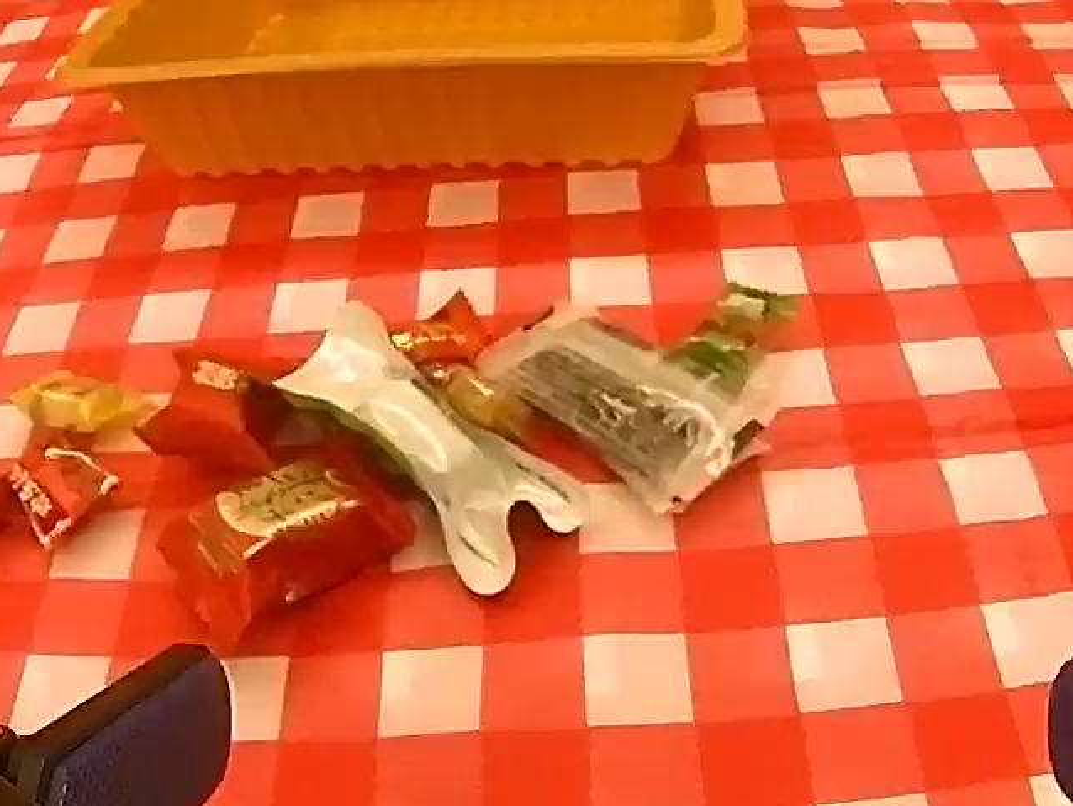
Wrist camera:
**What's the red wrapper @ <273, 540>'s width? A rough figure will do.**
0.04 meters

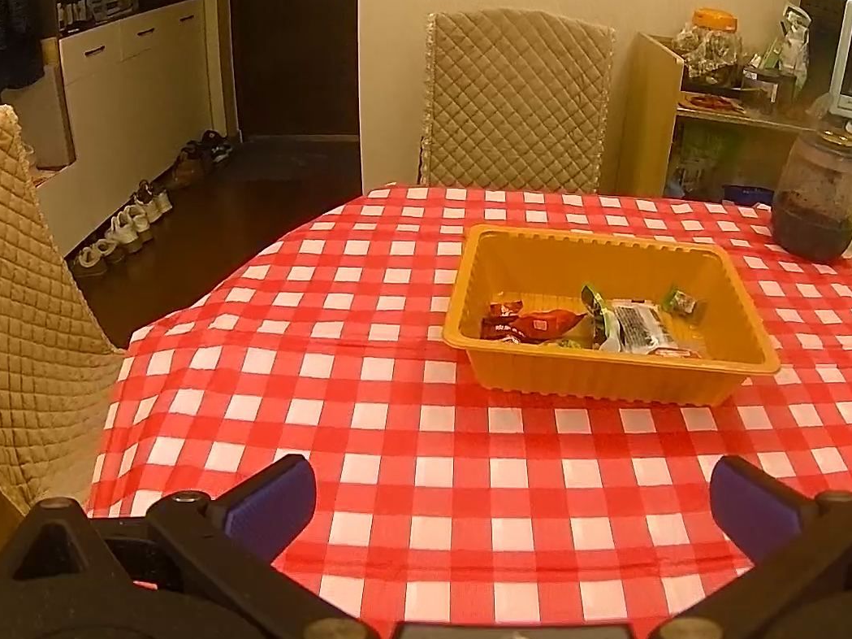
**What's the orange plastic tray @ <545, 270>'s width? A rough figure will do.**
0.28 meters

